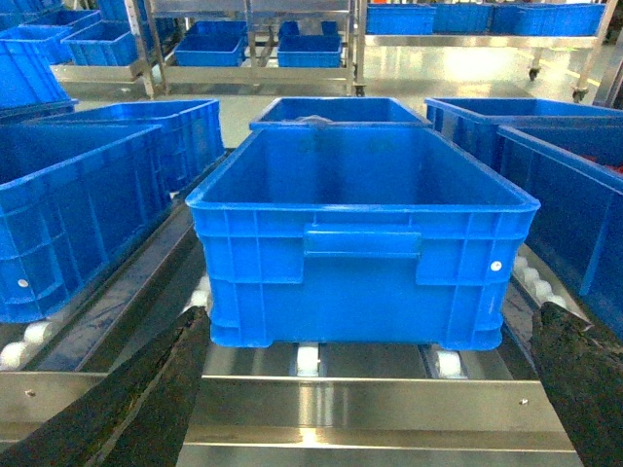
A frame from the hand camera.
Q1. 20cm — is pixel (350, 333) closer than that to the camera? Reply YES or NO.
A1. NO

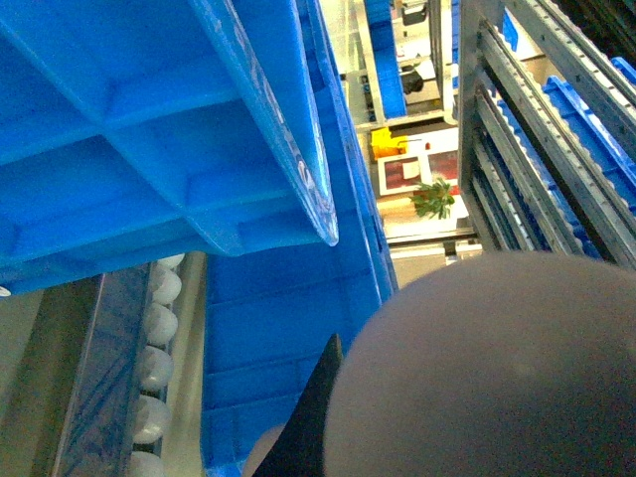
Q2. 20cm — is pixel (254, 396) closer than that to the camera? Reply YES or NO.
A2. NO

